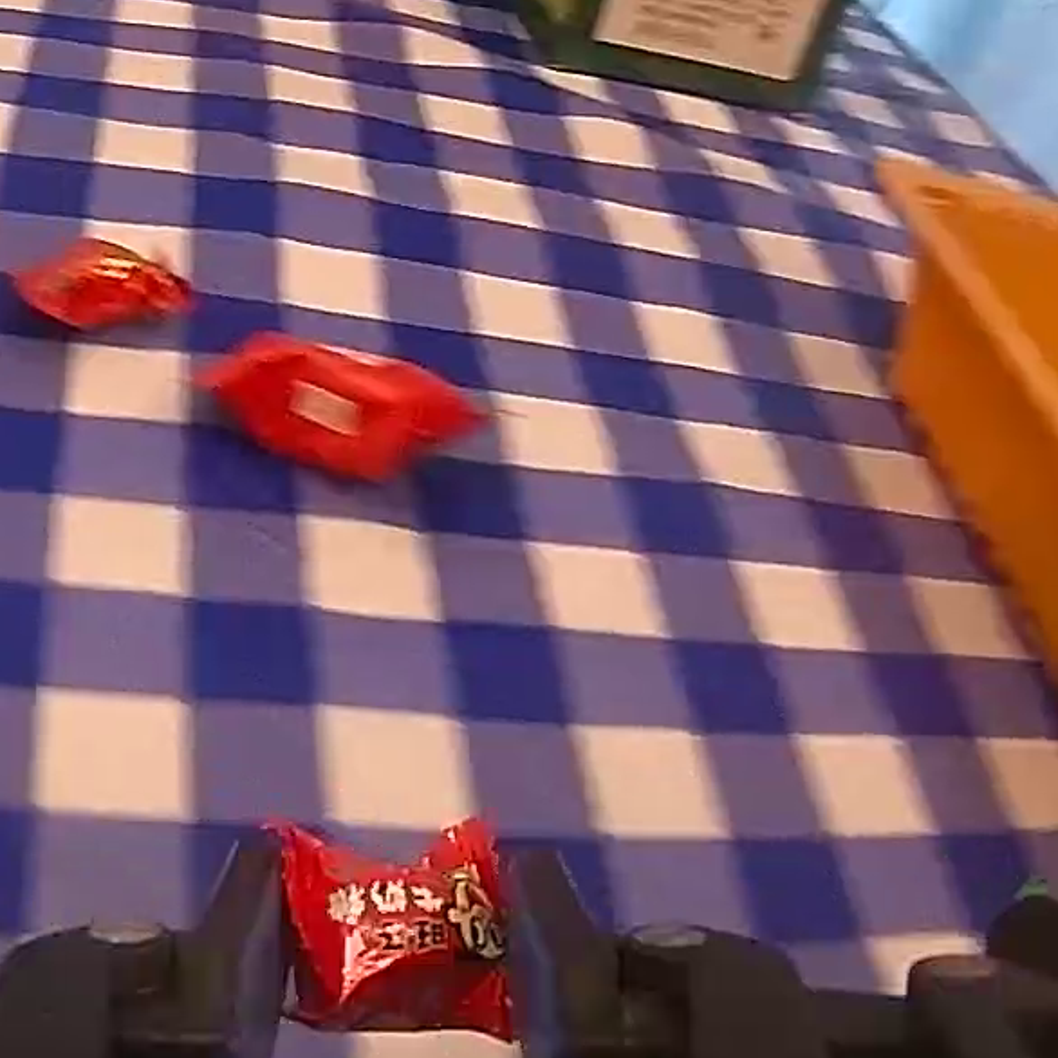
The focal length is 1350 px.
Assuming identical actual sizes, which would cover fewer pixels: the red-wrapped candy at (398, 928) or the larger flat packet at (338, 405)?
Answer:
the larger flat packet
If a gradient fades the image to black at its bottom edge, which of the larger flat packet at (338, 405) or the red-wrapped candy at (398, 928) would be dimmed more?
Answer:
the red-wrapped candy
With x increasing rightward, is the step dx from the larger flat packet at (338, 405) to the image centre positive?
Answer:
yes
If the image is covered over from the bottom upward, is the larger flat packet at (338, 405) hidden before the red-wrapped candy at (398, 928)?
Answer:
no
